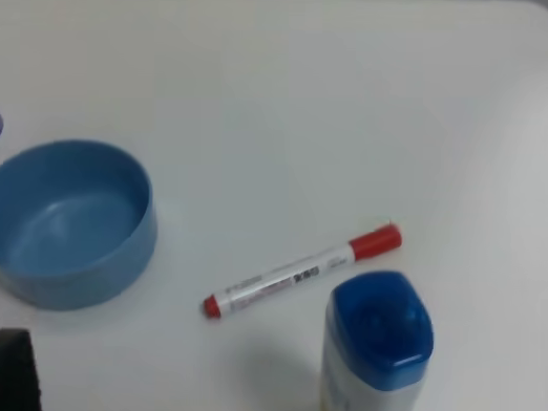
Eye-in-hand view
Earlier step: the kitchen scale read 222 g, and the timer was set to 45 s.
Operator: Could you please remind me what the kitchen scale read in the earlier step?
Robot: 222 g
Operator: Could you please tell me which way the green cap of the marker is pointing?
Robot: The marker's cap is actually red, and it points toward the upper right.
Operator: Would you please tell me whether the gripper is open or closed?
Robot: Can't tell from this view
Operator: Say the depth of the point at (385, 138). Give it in centimeters. Leave out the unit.
Robot: 50.4
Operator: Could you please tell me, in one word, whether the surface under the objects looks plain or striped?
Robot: Plain
Operator: Depth check: is the point at (227, 111) in front of the blue bowl at (59, 220) from the camera's point of view?
Robot: No.
